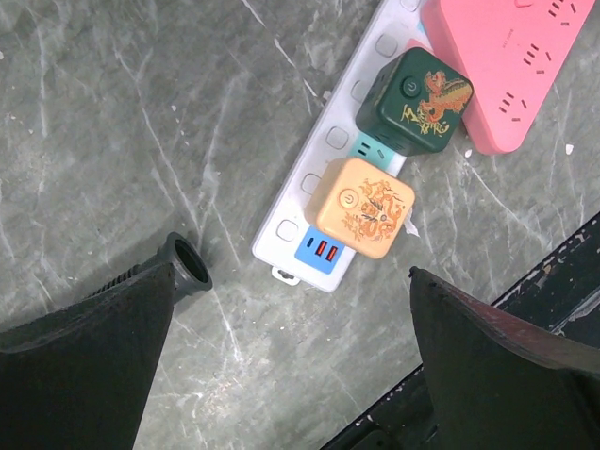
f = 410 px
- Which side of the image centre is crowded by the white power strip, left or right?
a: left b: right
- b
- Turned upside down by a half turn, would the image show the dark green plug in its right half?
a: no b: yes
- a
